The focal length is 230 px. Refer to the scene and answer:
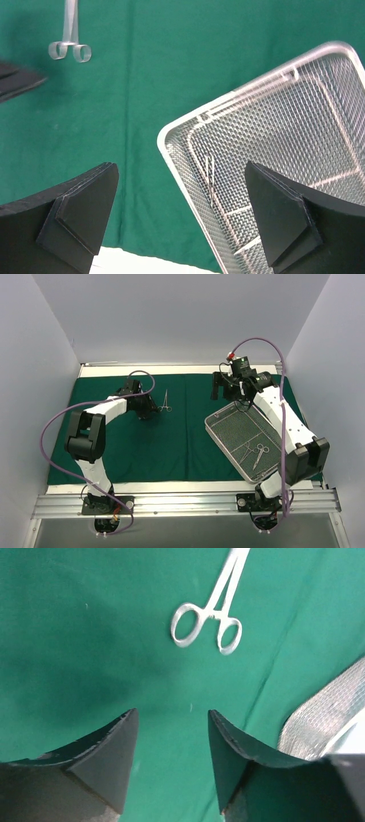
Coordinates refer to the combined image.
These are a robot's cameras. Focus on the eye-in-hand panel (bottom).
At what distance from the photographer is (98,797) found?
0.260 ft

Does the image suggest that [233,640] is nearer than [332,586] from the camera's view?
Yes

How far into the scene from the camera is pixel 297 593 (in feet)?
0.691

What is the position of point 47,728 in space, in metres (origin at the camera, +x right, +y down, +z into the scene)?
(-0.086, 0.026, 0.144)

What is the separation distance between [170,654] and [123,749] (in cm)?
8.1

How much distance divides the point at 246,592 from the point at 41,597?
142 mm

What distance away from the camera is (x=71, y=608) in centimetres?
11.9

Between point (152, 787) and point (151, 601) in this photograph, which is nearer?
point (151, 601)

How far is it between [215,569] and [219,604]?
0.025 metres

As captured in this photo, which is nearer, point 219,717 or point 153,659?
point 219,717

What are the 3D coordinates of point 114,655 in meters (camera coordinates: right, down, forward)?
(-0.043, -0.021, 0.144)

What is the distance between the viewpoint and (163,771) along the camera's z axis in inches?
9.21

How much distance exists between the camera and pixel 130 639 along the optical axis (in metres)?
0.145

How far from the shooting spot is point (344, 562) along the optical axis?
8.90 inches

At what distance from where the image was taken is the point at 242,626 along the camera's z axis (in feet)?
0.635

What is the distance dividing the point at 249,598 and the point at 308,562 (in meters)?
0.072

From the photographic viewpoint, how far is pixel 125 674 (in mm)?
155

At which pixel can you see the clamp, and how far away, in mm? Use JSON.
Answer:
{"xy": [214, 613], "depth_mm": 170}
